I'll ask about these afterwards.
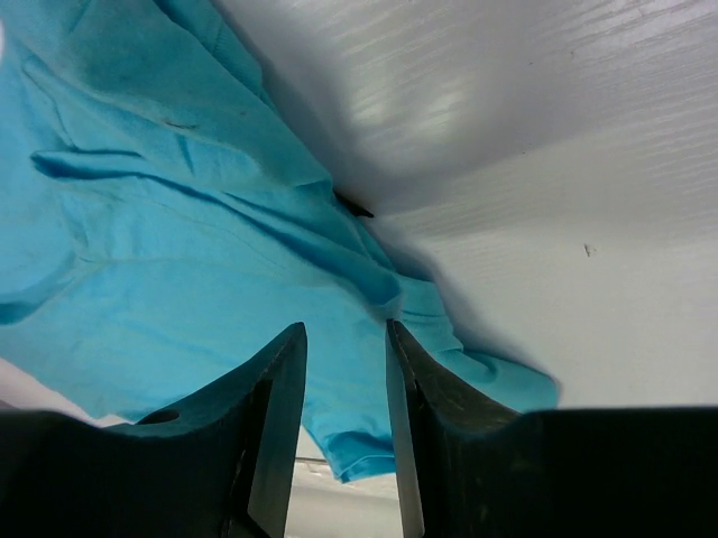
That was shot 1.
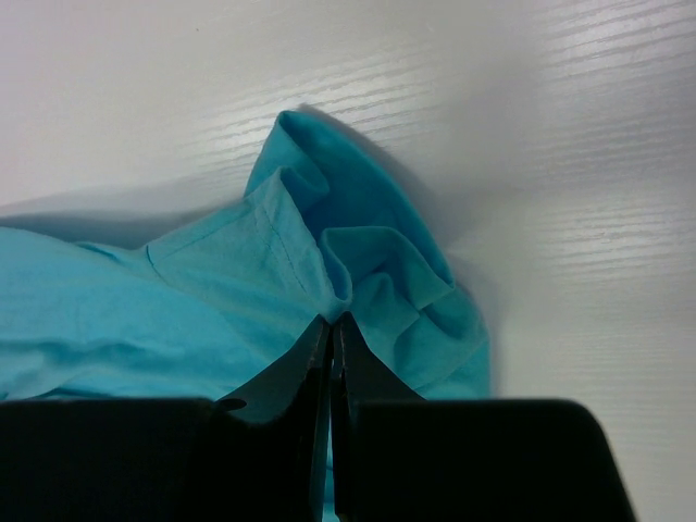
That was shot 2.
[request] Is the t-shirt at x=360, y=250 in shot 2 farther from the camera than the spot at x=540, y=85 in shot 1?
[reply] Yes
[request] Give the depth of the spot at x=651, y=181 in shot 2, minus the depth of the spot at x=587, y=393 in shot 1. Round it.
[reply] -9 cm
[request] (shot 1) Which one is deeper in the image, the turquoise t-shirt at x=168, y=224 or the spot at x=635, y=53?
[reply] The turquoise t-shirt at x=168, y=224
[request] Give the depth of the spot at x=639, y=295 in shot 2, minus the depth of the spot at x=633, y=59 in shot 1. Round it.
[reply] 5 cm
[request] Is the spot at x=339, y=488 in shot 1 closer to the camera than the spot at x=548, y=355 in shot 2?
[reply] No
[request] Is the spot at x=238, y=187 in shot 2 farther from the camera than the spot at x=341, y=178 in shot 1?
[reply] Yes
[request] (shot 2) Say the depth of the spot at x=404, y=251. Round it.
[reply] 18 cm
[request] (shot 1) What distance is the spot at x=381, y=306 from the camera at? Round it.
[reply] 19 cm
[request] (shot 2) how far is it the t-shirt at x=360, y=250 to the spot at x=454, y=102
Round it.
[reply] 7 cm
